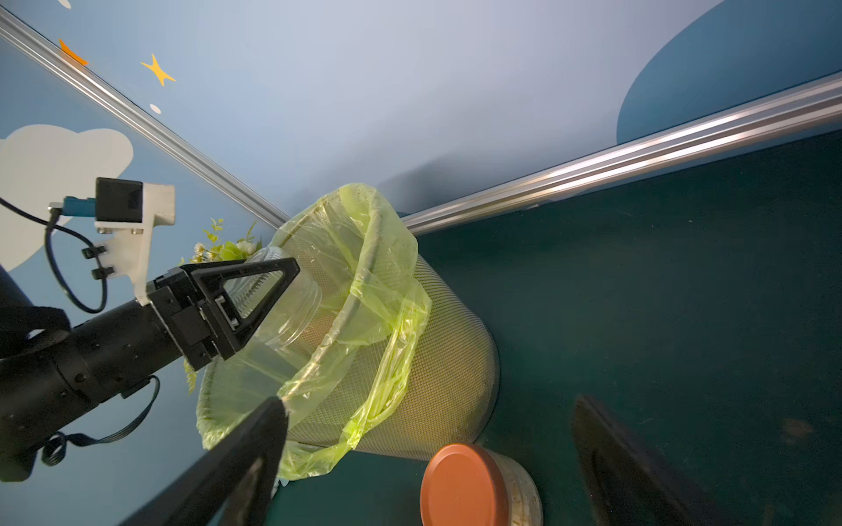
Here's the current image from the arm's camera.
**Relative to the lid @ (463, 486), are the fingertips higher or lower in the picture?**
higher

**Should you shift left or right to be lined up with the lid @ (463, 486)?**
right

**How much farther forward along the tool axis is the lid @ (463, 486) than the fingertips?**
around 8.7cm

